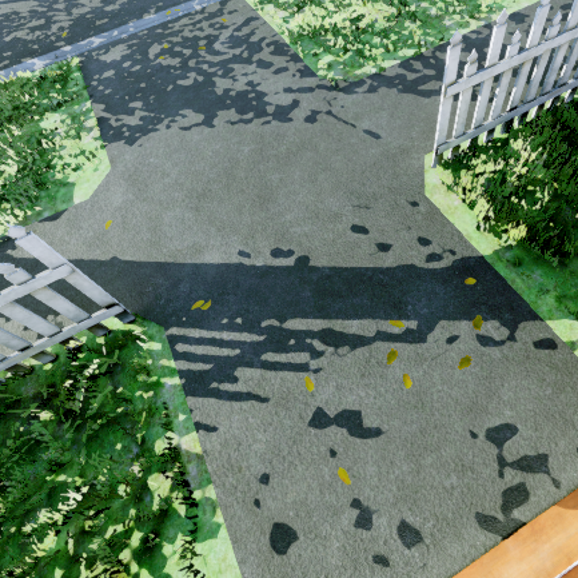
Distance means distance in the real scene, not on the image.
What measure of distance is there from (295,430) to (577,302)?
6.69 feet

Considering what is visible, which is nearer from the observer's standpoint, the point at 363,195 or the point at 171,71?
the point at 363,195

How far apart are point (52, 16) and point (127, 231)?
4556 millimetres

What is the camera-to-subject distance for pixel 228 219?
12.1ft

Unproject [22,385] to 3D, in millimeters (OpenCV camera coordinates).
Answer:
(-1876, 660, 3347)

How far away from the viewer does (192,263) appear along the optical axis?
3552 mm

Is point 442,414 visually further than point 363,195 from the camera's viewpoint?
No

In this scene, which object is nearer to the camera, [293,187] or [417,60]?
[293,187]

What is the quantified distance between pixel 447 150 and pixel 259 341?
2.33m

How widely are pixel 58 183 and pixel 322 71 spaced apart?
2.89 metres

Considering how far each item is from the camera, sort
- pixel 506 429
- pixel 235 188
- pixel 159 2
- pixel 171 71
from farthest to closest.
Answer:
pixel 159 2
pixel 171 71
pixel 235 188
pixel 506 429

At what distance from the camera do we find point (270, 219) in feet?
11.8

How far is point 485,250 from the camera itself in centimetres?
305

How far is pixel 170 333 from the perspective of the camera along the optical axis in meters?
3.28

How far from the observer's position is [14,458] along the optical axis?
120 inches

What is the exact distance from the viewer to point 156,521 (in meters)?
2.69

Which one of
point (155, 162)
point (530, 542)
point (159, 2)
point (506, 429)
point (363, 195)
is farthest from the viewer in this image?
point (159, 2)

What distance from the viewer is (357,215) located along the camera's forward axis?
3445 millimetres

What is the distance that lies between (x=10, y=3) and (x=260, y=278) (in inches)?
261

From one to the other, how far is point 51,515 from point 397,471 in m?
2.03

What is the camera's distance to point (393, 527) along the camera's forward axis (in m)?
2.39

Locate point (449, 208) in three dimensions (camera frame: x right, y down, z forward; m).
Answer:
(1.30, -0.65, 3.29)

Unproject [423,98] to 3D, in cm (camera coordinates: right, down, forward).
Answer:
(134, -189, 394)
